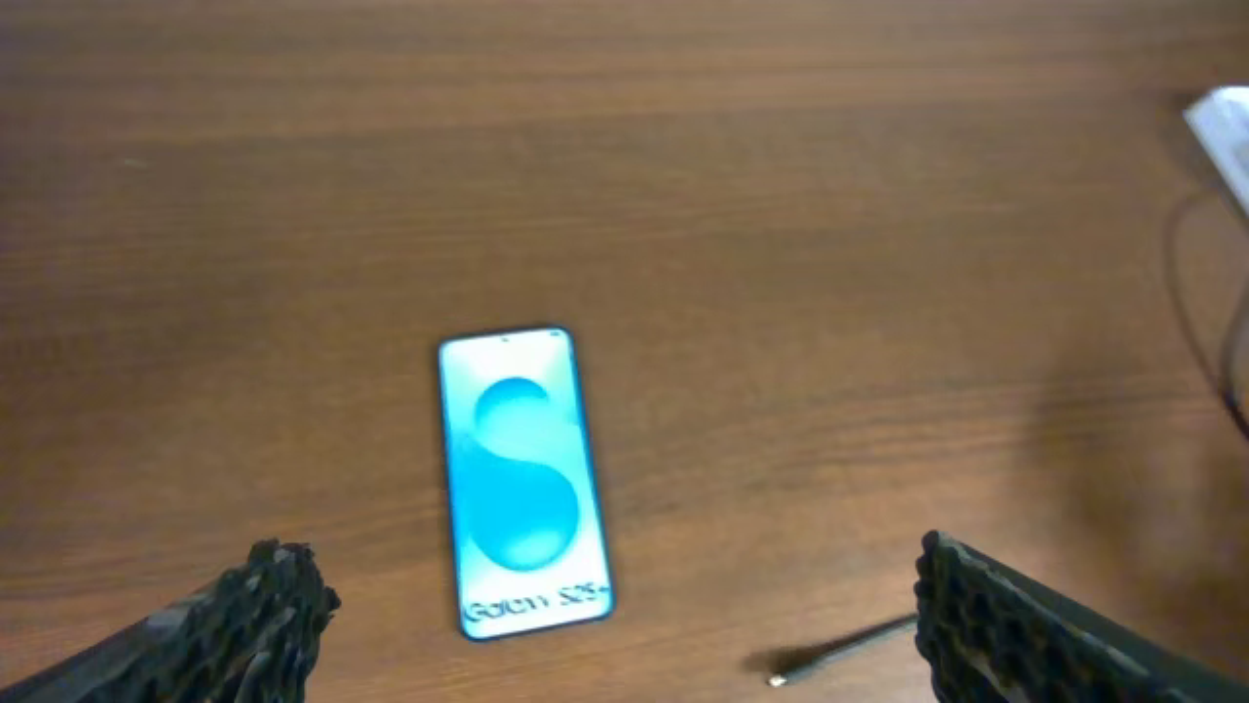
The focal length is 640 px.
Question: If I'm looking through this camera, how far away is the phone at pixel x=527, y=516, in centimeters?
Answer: 32.2

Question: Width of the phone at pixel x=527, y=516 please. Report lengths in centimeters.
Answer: 7.4

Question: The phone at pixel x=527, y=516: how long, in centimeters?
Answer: 15.5

